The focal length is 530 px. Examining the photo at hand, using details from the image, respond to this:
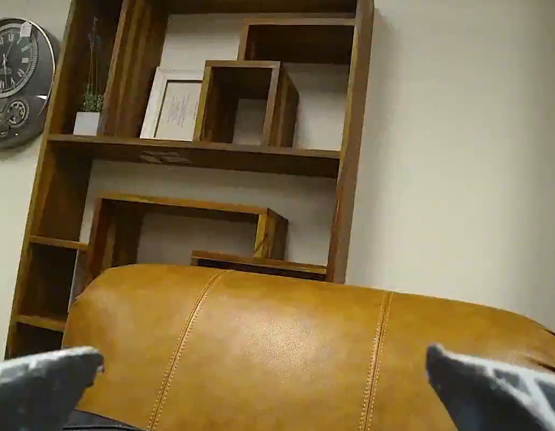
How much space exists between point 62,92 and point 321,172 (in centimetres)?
101.7

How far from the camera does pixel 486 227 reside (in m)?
1.710

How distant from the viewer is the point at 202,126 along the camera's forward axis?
5.780 feet

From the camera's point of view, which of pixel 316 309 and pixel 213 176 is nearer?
pixel 316 309

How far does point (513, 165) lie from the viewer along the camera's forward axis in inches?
67.64

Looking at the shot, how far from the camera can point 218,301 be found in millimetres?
833

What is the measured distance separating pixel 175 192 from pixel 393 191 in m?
0.821

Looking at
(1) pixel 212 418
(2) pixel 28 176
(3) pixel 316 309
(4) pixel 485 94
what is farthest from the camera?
(2) pixel 28 176

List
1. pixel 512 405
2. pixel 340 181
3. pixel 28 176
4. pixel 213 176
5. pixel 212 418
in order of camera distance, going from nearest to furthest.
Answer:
pixel 512 405 → pixel 212 418 → pixel 340 181 → pixel 213 176 → pixel 28 176

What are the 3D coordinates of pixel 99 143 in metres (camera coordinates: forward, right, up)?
(1.836, -0.634, 0.261)

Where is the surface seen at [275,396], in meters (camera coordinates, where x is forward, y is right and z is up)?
(0.703, -0.002, -0.244)

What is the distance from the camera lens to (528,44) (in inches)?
69.45

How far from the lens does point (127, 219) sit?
1938 millimetres

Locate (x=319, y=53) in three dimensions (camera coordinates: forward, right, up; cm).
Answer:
(188.1, 15.3, 58.9)

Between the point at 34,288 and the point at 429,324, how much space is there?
154.7cm

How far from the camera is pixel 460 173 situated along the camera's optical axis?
69.17 inches

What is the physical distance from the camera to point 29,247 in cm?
180.8

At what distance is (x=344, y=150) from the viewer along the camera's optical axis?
1.616m

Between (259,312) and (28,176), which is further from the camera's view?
(28,176)

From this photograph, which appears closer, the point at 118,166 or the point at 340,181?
the point at 340,181

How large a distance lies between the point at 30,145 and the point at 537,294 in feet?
6.783

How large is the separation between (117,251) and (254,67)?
83.1cm

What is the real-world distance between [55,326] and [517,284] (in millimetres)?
1541
